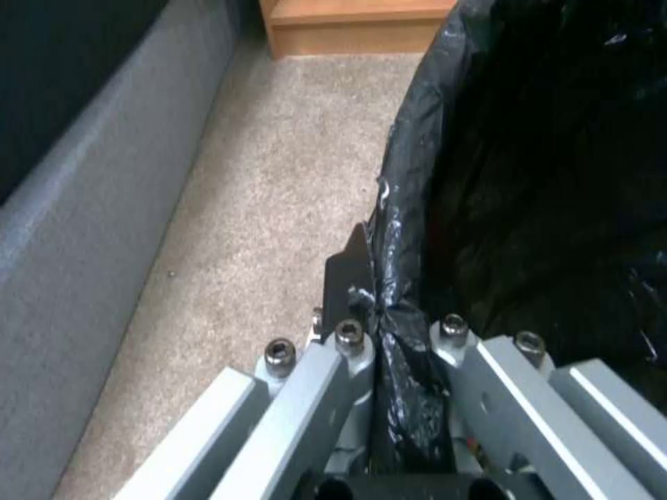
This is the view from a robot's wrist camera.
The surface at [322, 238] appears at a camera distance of 48 cm.
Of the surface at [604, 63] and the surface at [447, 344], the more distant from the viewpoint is the surface at [604, 63].
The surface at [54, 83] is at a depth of 34 cm.
